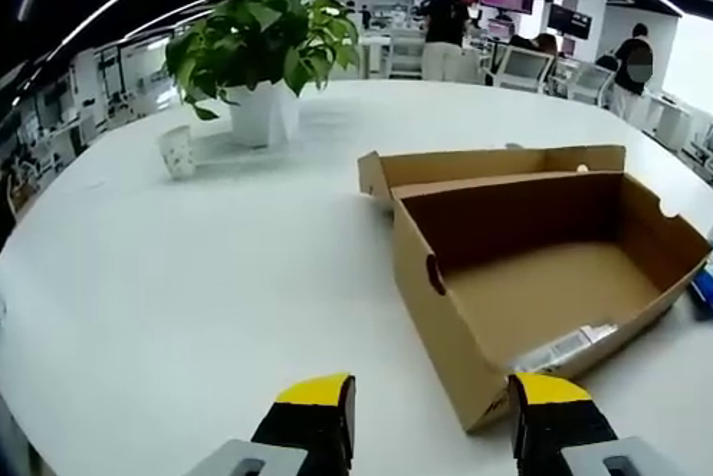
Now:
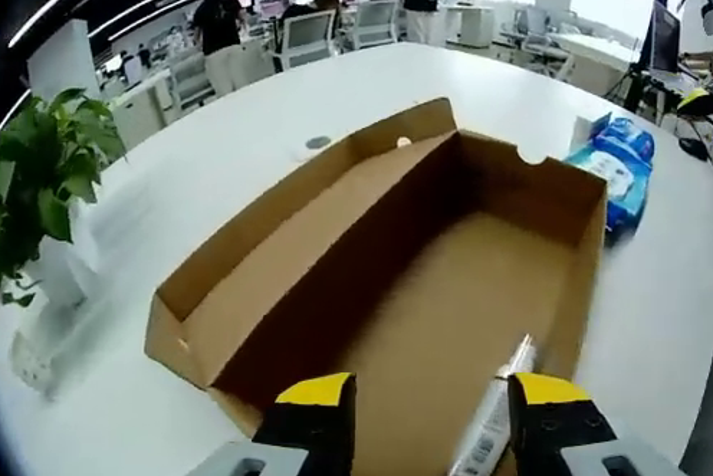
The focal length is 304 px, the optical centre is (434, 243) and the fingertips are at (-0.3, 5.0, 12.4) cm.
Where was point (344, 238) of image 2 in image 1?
[515, 186]
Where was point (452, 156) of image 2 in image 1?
[612, 189]
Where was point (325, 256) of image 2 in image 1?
[498, 187]
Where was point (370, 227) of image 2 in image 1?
[534, 199]
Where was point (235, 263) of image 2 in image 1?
[426, 181]
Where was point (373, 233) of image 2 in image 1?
[534, 206]
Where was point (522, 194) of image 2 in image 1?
[650, 242]
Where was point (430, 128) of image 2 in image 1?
[605, 165]
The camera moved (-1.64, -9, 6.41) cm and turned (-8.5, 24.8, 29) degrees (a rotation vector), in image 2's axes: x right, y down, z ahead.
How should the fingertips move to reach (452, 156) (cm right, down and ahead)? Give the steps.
Same point in image 1: (612, 189)
Lens distortion: too large to triangulate
Depth by eye ≈ 28.6 cm
Right of the camera ≈ 1.7 cm
Down from the camera ≈ -8.5 cm
Offset = (right, down, depth) − fingertips = (1.7, -8.5, 28.6) − (-0.3, 5.0, 12.4) = (2.0, -13.5, 16.2) cm
Would closing now pinch that exact spot? no
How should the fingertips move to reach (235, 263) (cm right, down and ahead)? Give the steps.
Same point in image 1: (426, 181)
Lens distortion: large, but it mostly cancels out here
With the camera's turn undone = (426, 181) rotated by (8.5, -24.8, -29) degrees = (236, 172)
Disparity in y = 172 − 263 = -91 px
Pixels from centre = 172 − 243 = -71 px
Depth = (focal length × move down − pixels from centre × move ahead) ÷ disparity = (304 × (-9) − (-71) × 6.41) ÷ (-91) = (-2736 − (-455.11)) ÷ (-91) = -2280.89 ÷ (-91) = 25.1 cm
Right of the camera ≈ -19.6 cm
Down from the camera ≈ 2.0 cm
Offset = (right, down, depth) − fingertips = (-19.6, 2.0, 25.1) − (-0.3, 5.0, 12.4) = (-19.3, -3.0, 12.7) cm
Would closing now pinch that exact spot? no
